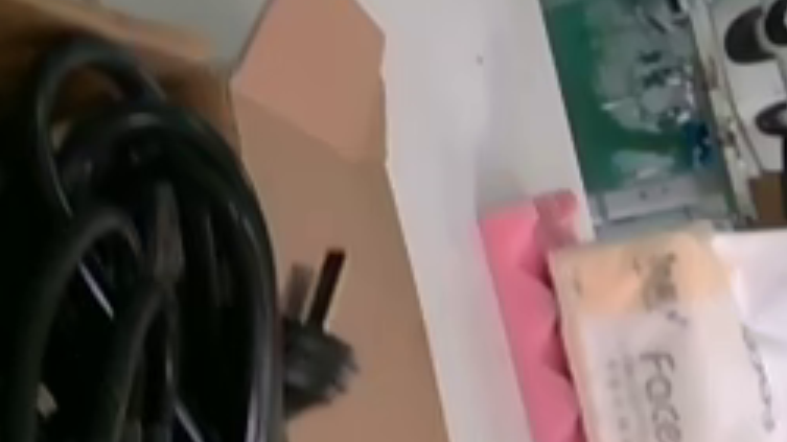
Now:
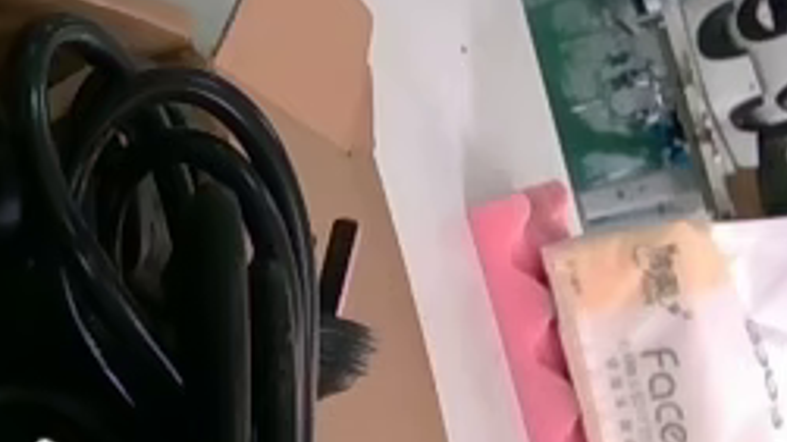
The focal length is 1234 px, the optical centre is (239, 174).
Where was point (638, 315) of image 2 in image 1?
[637, 320]
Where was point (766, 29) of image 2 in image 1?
out of view
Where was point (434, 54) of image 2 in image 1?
[450, 63]
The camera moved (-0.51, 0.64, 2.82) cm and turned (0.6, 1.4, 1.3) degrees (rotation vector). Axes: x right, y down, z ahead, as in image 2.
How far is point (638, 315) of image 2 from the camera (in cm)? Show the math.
In image 1: (637, 320)
Lens distortion: small
With the camera's turn undone = (637, 320) rotated by (-0.6, -1.4, -1.3) degrees = (608, 323)
Shift in x = 608 − 638 = -30 px
Pixels from centre = 608 − 239 = 369 px
Depth = (focal length × move right − pixels from centre × move ahead) ÷ shift = (1234 × (-0.51) − 369 × 2.82) ÷ (-30) = (-629.34 − 1040.58) ÷ (-30) = -1669.92 ÷ (-30) = 55.7 cm
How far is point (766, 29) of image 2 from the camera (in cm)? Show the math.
In image 1: out of view, so can't triangulate
Depth ≈ 195.2 cm
